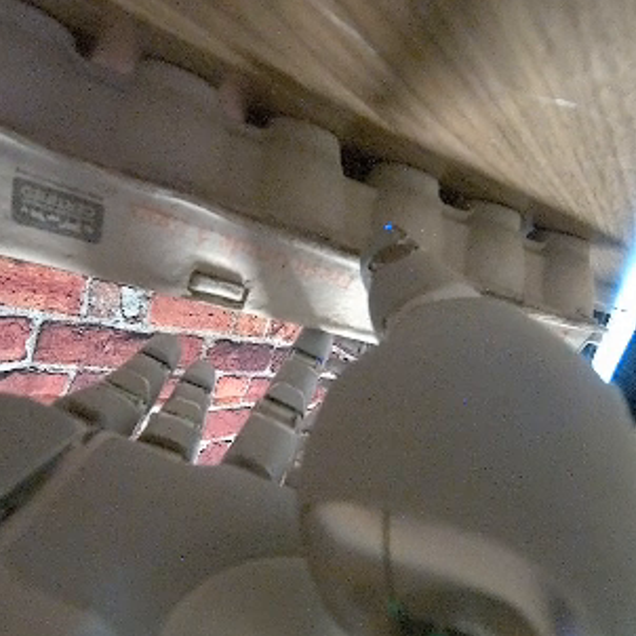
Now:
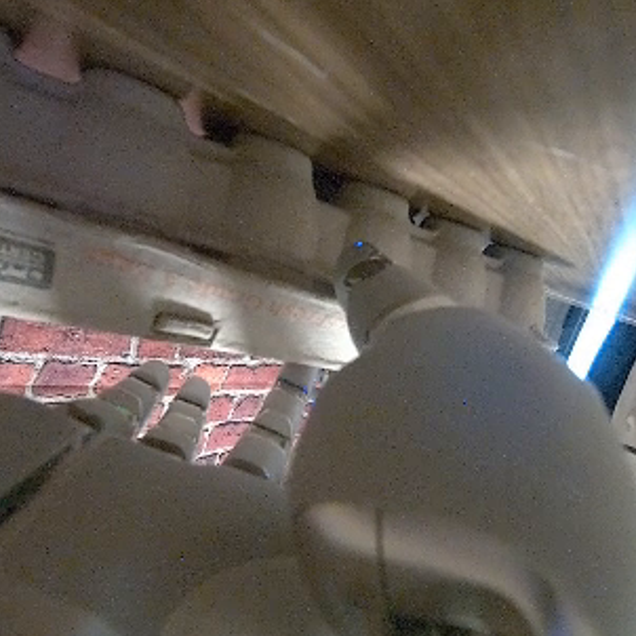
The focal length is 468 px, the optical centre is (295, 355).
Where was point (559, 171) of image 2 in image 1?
[563, 122]
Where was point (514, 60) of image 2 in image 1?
[523, 13]
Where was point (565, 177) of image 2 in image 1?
[569, 128]
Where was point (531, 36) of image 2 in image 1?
out of view
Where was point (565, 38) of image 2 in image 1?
out of view
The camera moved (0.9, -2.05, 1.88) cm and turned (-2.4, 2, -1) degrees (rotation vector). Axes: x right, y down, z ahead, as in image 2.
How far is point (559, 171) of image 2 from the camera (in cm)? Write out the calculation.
Match in image 1: (563, 122)
Lens distortion: small, but non-square pixels can throw off triangulation
Depth ≈ 8.6 cm
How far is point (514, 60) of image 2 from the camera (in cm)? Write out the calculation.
Match in image 1: (523, 13)
Lens distortion: small, but non-square pixels can throw off triangulation
Depth ≈ 5.2 cm
